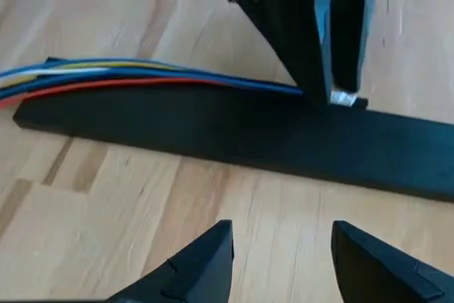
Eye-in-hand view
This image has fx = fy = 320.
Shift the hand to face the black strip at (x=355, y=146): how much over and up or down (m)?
0.051 meters right; 0.005 meters up

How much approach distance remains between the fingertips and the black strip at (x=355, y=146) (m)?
0.096 meters

